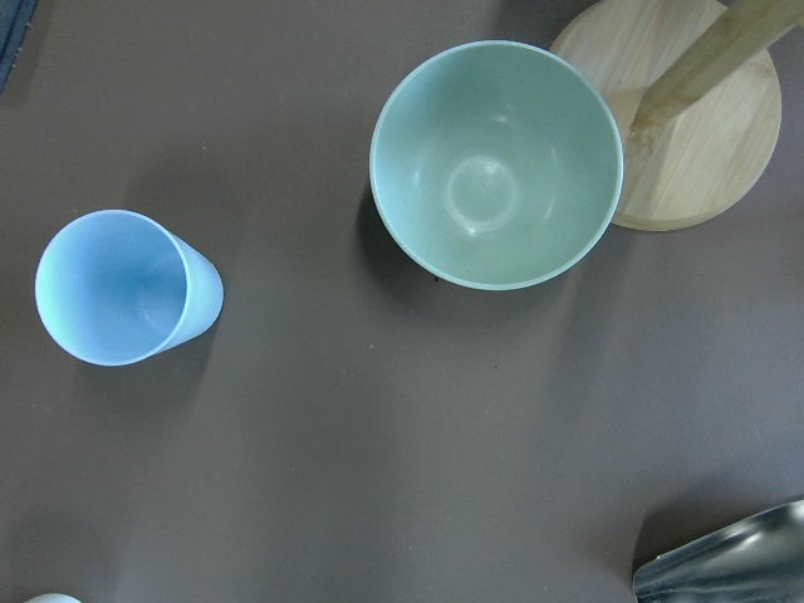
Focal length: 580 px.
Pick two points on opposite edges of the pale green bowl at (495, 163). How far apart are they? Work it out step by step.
Actual span ≈ 13.4 cm
Opposite edges: (407, 77), (585, 254)
Span in pixels = √((585 - 407)² + (254 - 77)²) = 251 px
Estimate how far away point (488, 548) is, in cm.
35.6
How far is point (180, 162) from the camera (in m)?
0.370
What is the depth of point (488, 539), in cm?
35.6
